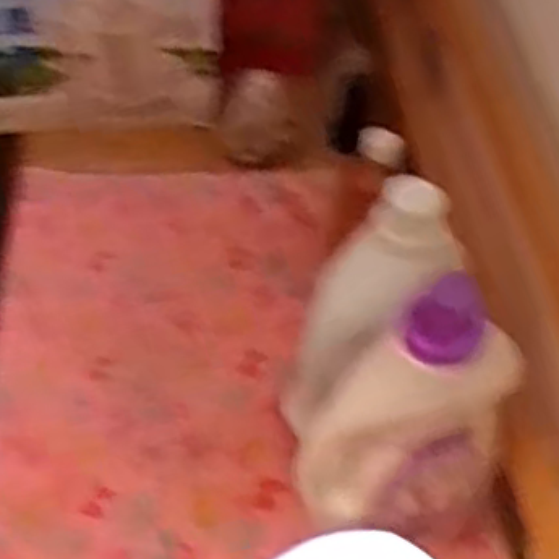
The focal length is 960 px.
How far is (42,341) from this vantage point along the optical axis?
1.012 meters

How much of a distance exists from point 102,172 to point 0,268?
0.633 ft

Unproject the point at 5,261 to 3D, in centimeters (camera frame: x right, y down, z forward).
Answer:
(-32.0, -2.1, 110.4)

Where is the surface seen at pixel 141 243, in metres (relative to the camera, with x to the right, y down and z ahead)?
(-0.165, -0.043, 1.139)

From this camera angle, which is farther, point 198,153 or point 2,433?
point 198,153

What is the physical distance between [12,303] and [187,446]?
0.271 metres

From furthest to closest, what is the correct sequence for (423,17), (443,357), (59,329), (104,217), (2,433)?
(423,17) → (104,217) → (59,329) → (2,433) → (443,357)

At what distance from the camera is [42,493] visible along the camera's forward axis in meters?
0.882

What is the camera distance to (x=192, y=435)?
943 mm

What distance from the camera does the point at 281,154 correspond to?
1.220 m

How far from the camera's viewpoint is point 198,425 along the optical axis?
0.950 meters

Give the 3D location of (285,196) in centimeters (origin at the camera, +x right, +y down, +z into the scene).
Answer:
(0.8, -10.5, 121.2)

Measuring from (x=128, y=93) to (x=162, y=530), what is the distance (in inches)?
22.86

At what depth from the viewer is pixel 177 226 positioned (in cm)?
116.5

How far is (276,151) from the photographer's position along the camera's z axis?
122.0cm

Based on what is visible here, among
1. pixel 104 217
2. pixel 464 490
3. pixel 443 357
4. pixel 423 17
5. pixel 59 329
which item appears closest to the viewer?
pixel 443 357

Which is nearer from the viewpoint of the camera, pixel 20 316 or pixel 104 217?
pixel 20 316

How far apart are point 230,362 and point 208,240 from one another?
19.8 centimetres

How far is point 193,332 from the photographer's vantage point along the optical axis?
1038mm

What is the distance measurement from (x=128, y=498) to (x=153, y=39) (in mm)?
568

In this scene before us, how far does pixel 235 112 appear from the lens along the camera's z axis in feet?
4.014

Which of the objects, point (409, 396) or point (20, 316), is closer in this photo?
point (409, 396)

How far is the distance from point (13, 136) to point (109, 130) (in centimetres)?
13.1
